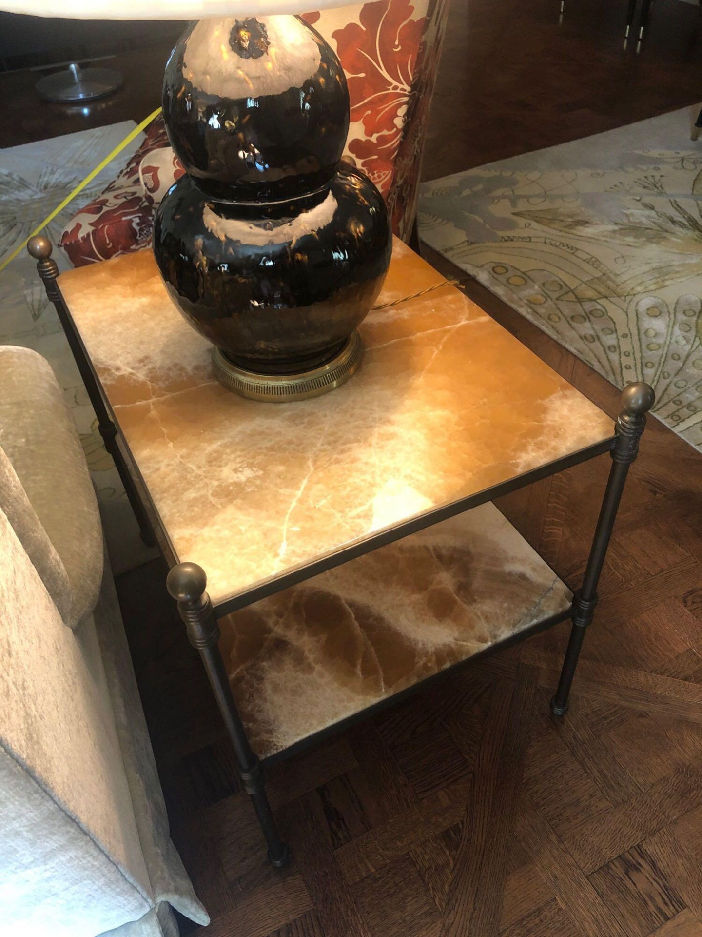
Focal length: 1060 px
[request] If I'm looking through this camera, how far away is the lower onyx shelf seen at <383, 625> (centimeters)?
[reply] About 135.0 centimeters.
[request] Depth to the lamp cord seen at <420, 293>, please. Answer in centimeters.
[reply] Maybe 136.3 centimeters.
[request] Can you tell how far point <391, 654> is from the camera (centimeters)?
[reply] Somewhere near 131.4 centimeters.
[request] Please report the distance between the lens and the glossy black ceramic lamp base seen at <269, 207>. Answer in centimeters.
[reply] Looks like 108.0 centimeters.
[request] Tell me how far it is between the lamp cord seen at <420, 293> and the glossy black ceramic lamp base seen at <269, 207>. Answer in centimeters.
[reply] Around 33.4 centimeters.
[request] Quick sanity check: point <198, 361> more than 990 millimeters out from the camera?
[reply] Yes
